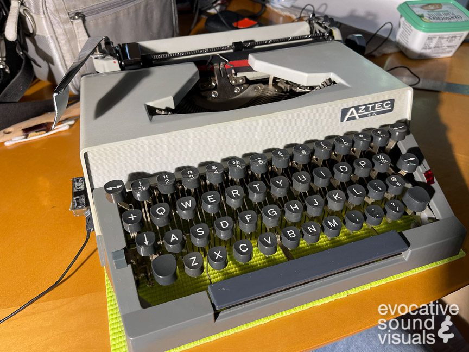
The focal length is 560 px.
The space bar lies at roughly 16 inches from the camera.
The distance from the camera to the spot at pixel (x=92, y=126) comes out to 17 inches.
Along the camera's viewing axis, the a key at pixel (x=164, y=269) is 15 inches out.
Measured in 3D, the distance from the space bar at pixel (x=304, y=270) to the a key at pixel (x=164, y=269) is 4 inches.
From the viewpoint of this photo, the spot at pixel (x=393, y=189) is 17 inches away.
Along the camera's viewing axis, the spot at pixel (x=184, y=165) is 17 inches out.
The distance from the spot at pixel (x=92, y=126) to the spot at pixel (x=393, y=189) is 9 inches.
